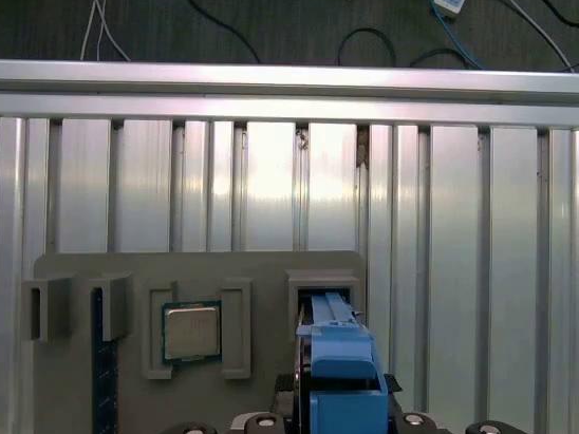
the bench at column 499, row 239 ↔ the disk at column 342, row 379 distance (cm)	19.5
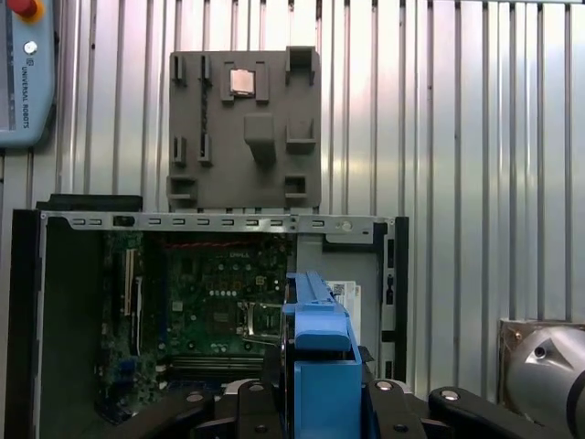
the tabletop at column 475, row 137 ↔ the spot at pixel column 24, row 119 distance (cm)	61.1
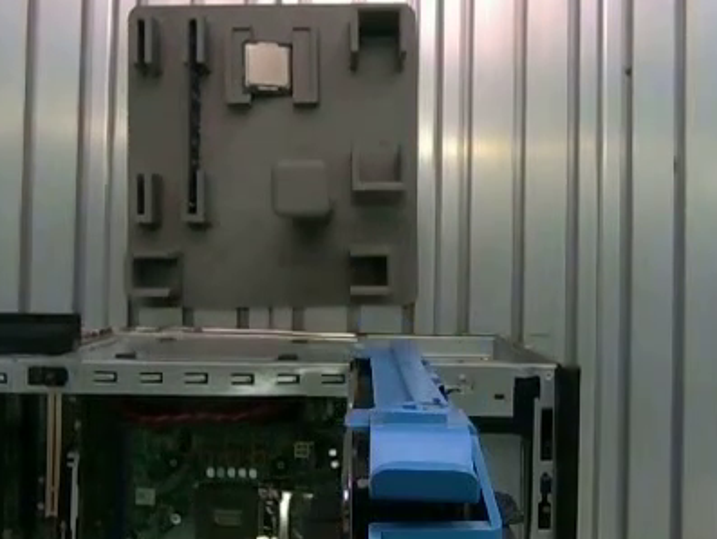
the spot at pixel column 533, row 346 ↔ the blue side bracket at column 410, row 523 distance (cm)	42.1
